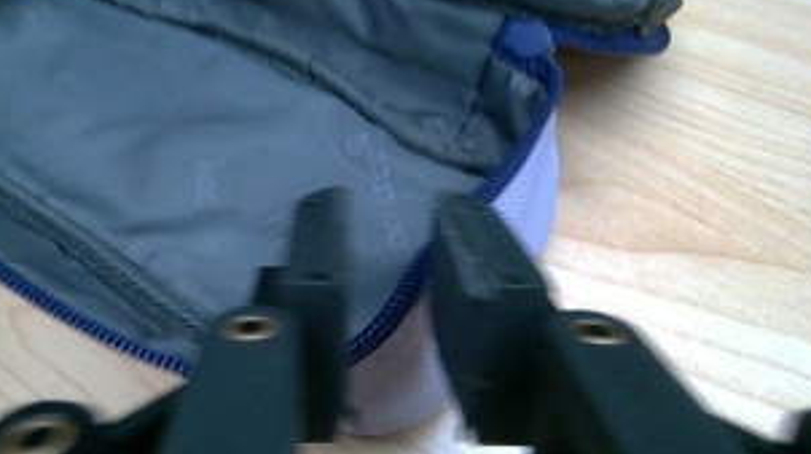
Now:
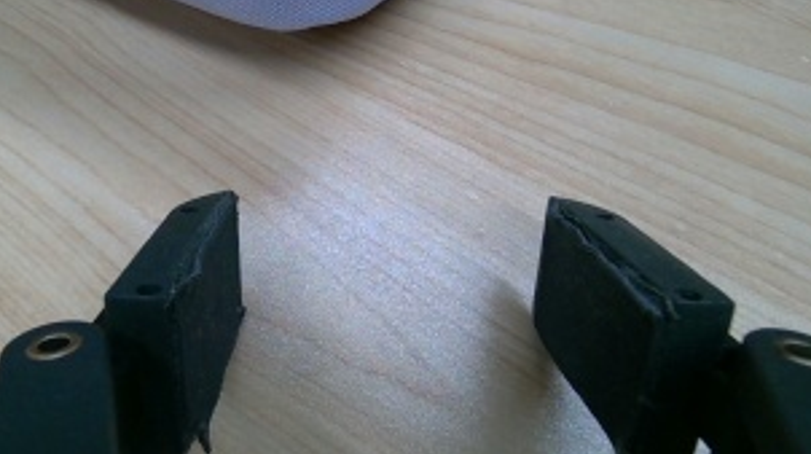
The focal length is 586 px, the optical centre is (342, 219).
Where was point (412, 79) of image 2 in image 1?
hidden
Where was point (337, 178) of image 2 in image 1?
out of view
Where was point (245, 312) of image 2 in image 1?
out of view
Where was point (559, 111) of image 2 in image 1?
hidden
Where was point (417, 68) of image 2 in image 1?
hidden
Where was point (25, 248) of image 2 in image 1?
out of view
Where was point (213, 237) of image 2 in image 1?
on the gripper
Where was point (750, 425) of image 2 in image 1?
on the gripper
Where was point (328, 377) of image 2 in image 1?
out of view
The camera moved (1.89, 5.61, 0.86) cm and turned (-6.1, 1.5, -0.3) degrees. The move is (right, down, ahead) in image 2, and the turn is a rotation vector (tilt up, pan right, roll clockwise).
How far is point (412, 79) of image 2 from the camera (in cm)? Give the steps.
Same point in image 1: hidden, so can't triangulate
Depth by eye ≈ 13.8 cm
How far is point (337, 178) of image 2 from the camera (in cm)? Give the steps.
Same point in image 1: out of view, so can't triangulate
Depth by eye ≈ 12.3 cm
